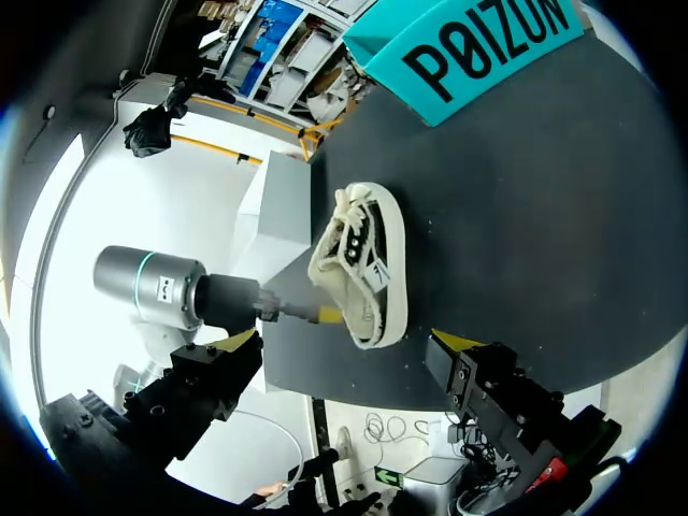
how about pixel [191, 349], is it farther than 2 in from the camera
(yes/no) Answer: Yes
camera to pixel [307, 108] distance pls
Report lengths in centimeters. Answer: It's roughly 223.7 cm from the lens.
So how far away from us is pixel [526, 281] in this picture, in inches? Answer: Estimated at 7.0 in.
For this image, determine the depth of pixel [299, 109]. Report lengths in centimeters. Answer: Roughly 221.6 cm.
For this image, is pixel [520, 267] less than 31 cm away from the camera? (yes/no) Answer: Yes
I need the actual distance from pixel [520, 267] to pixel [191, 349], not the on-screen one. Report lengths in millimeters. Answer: Best guess: 271 mm.
